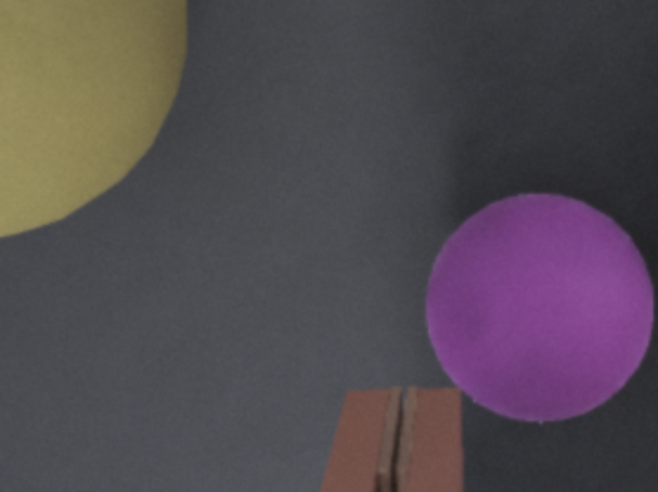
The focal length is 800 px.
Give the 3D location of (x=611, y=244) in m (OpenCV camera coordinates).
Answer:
(0.045, 0.000, 0.122)

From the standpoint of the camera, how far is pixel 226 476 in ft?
0.619

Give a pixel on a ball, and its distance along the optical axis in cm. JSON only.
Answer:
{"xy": [540, 308], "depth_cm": 11.7}

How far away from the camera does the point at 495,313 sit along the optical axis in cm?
12.0

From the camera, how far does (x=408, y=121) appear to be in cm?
14.9

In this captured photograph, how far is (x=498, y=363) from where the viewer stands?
0.121m

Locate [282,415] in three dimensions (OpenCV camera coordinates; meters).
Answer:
(-0.010, 0.038, 0.179)

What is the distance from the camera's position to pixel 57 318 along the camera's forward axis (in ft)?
0.592

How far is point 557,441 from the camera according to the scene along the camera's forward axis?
16.9 cm

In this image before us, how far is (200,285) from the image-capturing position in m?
0.171

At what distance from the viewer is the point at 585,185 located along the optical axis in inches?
5.77
